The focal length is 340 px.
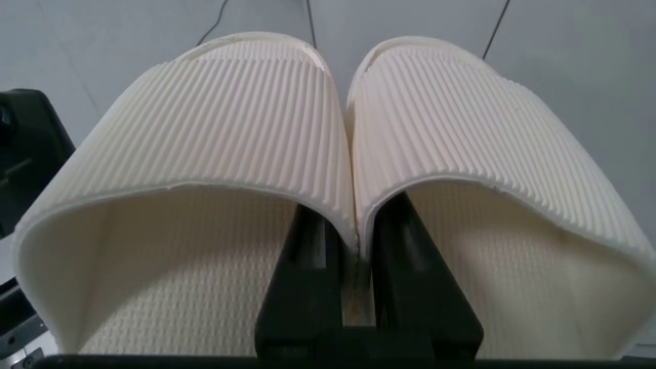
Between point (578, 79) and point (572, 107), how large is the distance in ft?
0.077

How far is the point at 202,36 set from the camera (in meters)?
1.017

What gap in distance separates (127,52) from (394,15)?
1.002m

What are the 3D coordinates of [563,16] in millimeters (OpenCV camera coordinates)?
(156, -110, 219)

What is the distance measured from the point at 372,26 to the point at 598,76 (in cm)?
24.8

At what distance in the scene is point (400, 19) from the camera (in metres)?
0.354

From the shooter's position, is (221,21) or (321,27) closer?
(321,27)

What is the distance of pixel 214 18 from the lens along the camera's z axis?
40.63 inches

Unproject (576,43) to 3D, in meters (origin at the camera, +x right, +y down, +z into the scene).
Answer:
(0.167, -0.094, 0.222)

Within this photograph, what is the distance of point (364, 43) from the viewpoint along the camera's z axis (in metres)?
0.438

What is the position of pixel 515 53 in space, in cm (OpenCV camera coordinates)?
(14.9, -10.3, 26.3)

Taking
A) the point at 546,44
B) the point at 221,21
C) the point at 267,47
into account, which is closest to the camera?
the point at 267,47

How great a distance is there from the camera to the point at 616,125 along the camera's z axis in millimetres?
230

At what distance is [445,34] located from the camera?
0.312 m

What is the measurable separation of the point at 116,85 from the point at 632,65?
119.8 centimetres

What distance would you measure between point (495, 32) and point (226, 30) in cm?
93.5

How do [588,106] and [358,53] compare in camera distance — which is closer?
[588,106]

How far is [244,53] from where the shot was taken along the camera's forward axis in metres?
0.165

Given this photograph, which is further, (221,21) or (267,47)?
(221,21)

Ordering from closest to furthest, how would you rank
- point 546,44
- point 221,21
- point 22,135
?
point 546,44 → point 22,135 → point 221,21

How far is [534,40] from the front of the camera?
244mm

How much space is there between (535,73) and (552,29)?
0.118ft

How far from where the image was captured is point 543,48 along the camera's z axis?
0.242 m
